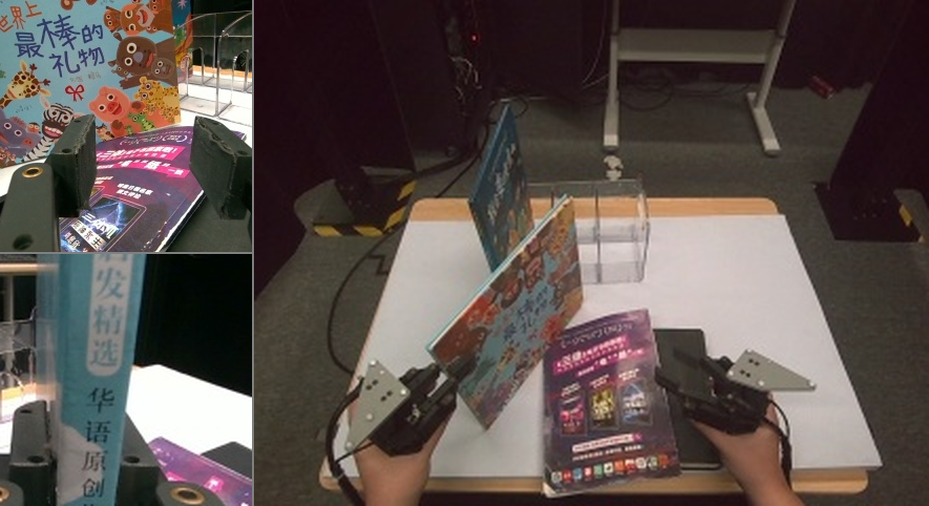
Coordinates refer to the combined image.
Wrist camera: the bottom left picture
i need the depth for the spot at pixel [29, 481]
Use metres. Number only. 0.08
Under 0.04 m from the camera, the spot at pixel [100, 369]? No
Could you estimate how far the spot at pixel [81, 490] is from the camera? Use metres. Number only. 0.07
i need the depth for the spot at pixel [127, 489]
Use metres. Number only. 0.08
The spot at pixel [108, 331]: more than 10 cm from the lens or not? No
